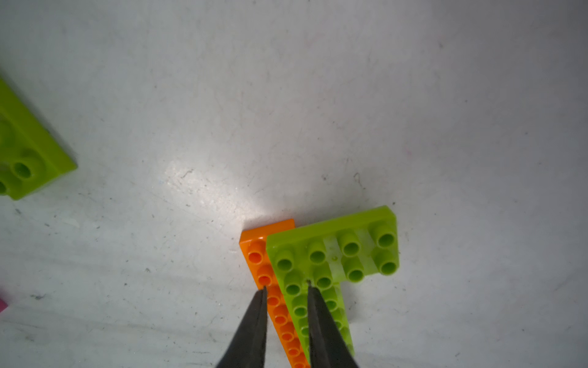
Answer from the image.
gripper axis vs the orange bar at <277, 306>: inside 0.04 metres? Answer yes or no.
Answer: Yes
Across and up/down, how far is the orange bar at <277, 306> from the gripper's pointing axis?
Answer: 0.008 metres left, then 0.026 metres down
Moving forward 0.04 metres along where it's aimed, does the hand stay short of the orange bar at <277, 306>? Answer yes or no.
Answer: No
